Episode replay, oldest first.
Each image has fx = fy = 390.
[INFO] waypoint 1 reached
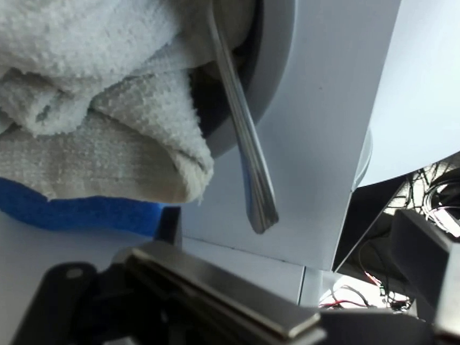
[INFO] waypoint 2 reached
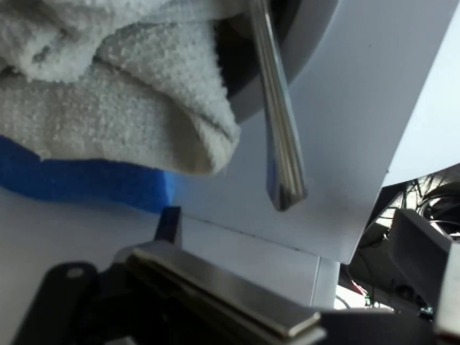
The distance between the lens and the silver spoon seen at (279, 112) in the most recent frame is 138 mm.
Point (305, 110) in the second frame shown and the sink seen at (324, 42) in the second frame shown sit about 27 mm from each other.
